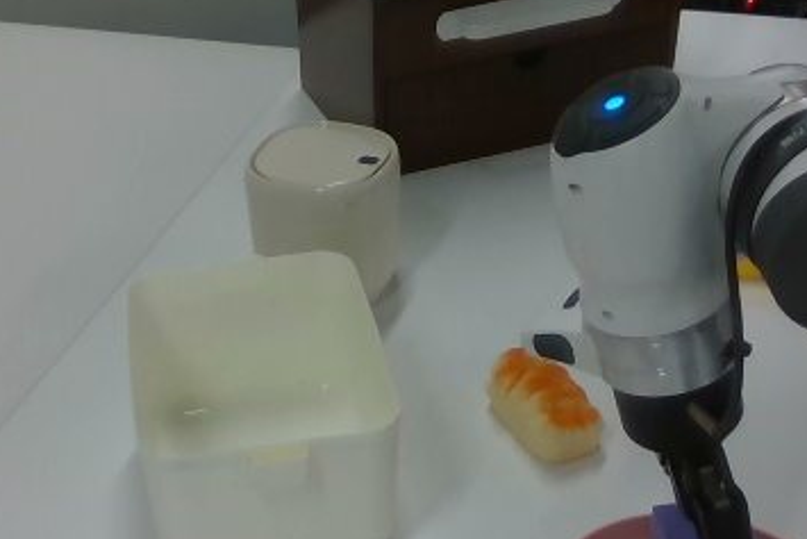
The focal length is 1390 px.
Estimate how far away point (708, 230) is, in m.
0.76
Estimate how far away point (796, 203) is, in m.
0.69
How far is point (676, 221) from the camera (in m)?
0.74
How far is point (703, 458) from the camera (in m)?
0.85
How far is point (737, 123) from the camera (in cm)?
74.3
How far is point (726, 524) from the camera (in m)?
0.84
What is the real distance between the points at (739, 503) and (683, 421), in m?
0.06
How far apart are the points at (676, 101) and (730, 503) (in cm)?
25.7
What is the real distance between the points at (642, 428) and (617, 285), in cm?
12.0
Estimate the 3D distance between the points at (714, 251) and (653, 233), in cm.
5.6
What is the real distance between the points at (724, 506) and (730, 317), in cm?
11.8
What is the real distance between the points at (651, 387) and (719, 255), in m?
0.09
